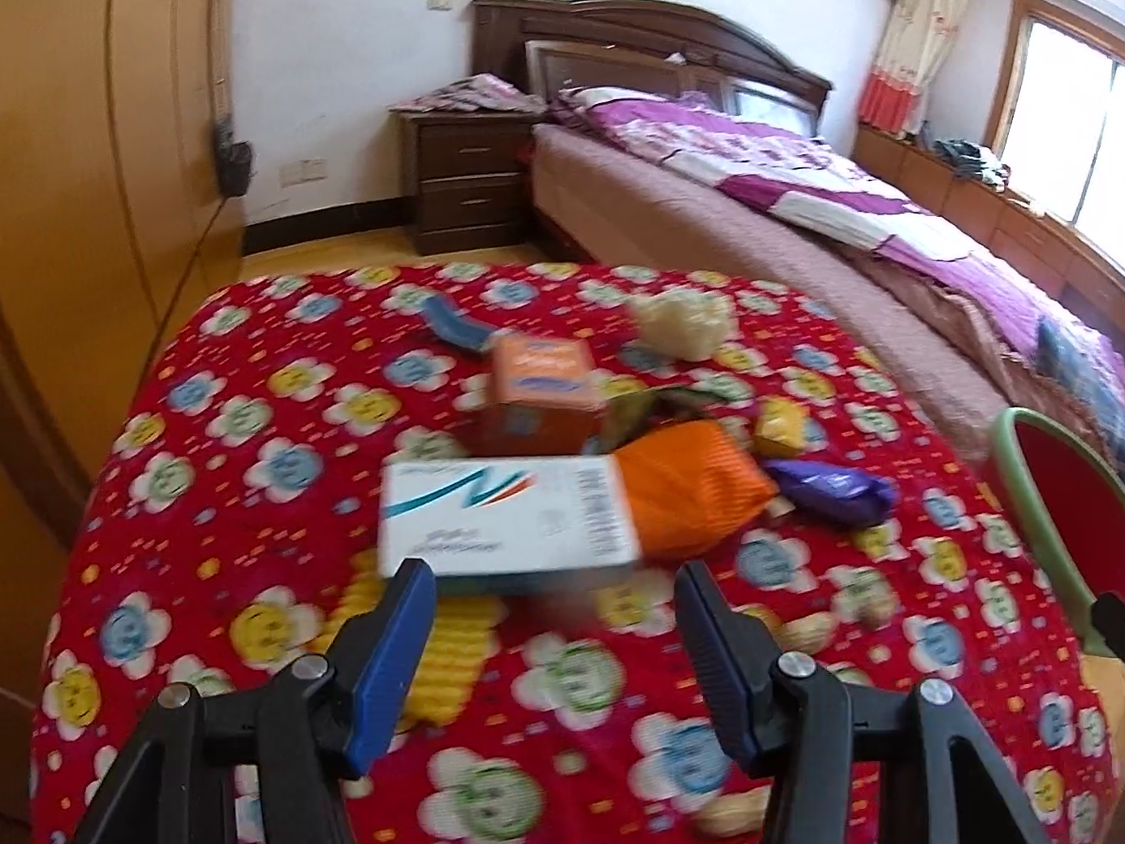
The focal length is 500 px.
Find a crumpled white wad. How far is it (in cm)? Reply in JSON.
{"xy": [681, 322], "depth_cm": 29.7}
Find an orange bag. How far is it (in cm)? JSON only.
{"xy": [685, 493], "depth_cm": 19.7}
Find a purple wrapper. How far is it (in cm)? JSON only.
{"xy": [835, 491], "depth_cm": 22.0}
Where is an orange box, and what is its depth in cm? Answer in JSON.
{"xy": [543, 391], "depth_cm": 21.4}
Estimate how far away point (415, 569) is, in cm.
10.6
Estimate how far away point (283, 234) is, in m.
1.60
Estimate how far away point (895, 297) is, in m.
0.79
